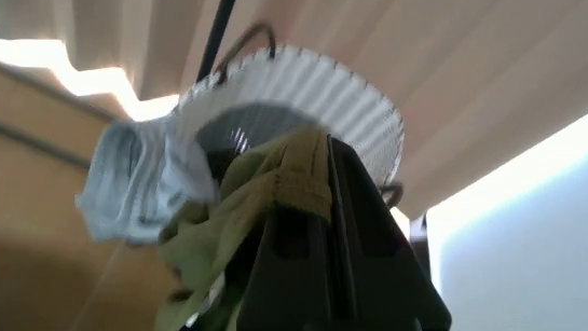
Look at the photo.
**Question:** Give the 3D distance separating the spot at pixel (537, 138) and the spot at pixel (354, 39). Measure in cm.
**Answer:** roughly 49.8cm

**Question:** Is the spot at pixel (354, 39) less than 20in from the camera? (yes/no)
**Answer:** no

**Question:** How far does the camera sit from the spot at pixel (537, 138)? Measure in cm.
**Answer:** Close to 83.0cm.

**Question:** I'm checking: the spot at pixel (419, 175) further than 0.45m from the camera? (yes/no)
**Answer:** yes

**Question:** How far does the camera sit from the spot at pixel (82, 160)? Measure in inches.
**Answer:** It's about 32.0in away.

